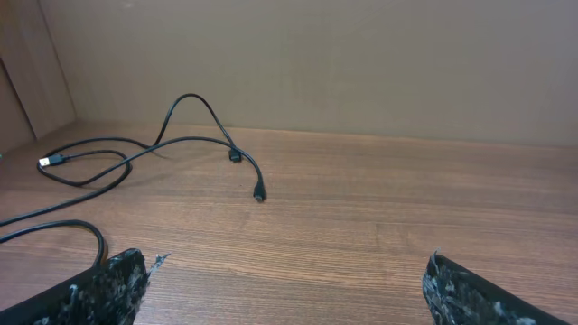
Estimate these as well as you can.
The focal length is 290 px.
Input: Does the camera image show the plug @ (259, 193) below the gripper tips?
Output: no
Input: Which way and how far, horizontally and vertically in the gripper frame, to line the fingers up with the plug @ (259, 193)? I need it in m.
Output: left by 0.043, down by 0.151
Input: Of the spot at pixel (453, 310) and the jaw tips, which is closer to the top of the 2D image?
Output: the jaw tips
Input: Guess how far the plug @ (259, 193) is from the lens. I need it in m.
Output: 0.419
